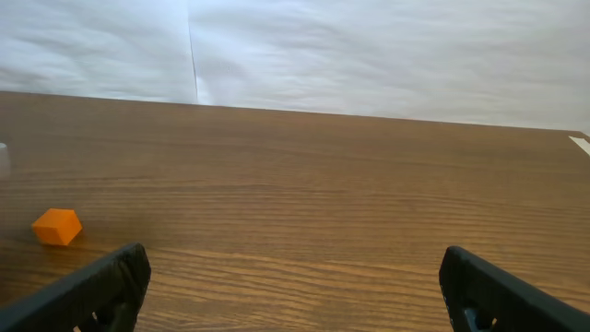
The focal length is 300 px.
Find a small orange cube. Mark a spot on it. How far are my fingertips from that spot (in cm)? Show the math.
Where the fingertips would meet: at (294, 262), depth ≈ 9.9 cm
Small orange cube: at (56, 226), depth ≈ 30.1 cm
Ahead = object depth - fingertip depth = 30.1 - 9.9 = 20.2 cm
Right of the fingertips ≈ -23.8 cm
Down from the fingertips ≈ 2.7 cm
Distance = sqrt(ahead^2 + right^2 + down^2) = sqrt(20.2^2 + (-23.8)^2 + 2.7^2) = 31.3 cm
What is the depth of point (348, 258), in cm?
31.5
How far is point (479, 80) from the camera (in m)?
0.59
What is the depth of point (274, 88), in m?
0.62
